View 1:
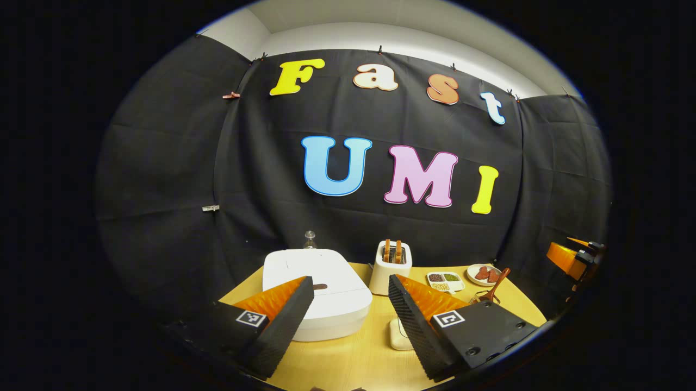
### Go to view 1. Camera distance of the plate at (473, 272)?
0.581 m

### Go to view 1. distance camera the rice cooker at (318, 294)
0.296 m

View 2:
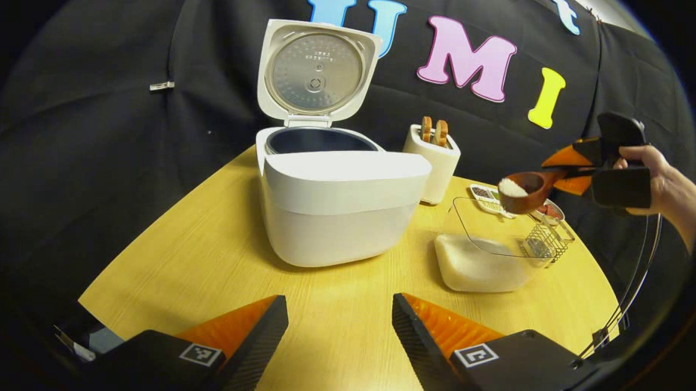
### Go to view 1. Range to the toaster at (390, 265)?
0.481 m

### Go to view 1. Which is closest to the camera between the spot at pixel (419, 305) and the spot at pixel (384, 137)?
the spot at pixel (419, 305)

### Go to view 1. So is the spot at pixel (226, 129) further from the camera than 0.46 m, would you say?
yes

